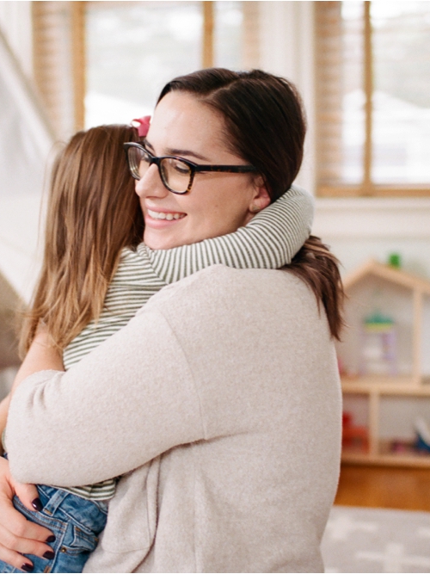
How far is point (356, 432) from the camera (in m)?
2.799
